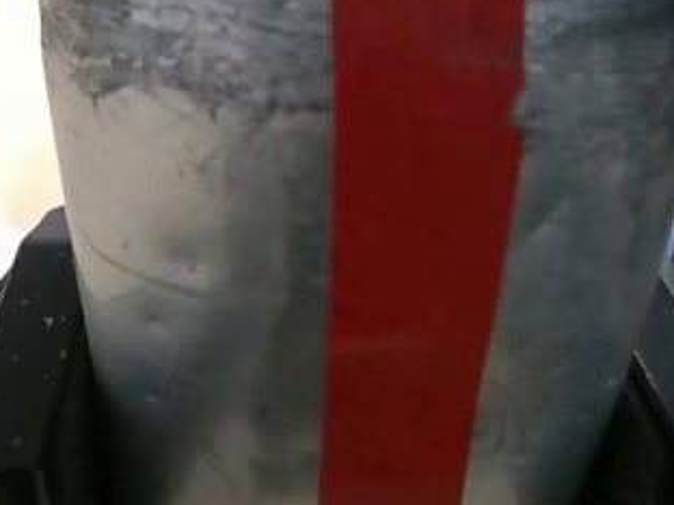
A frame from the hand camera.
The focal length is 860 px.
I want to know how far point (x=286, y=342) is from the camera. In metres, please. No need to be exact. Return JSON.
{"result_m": 0.06}
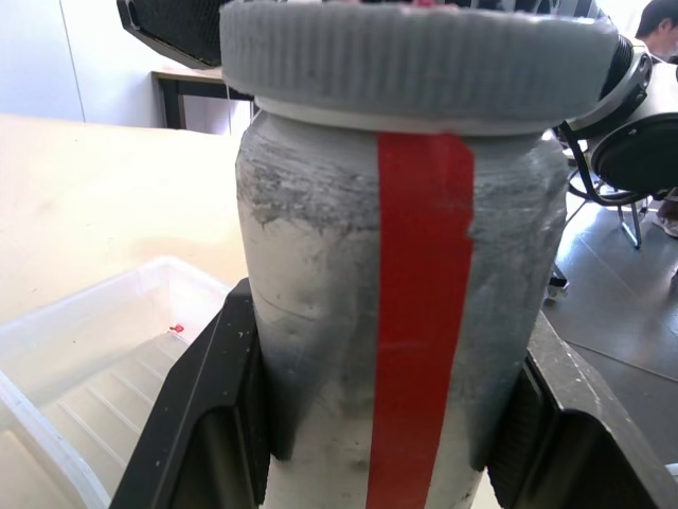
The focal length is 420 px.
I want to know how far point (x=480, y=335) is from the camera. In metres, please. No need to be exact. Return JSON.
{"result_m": 0.06}
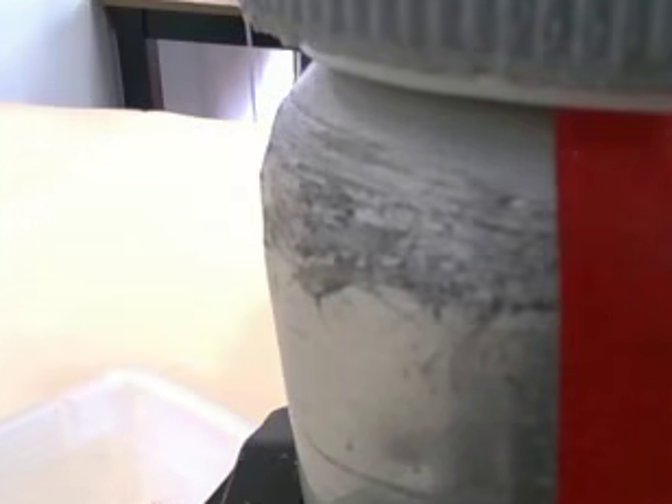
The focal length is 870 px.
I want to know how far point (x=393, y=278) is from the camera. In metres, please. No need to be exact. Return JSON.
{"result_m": 0.05}
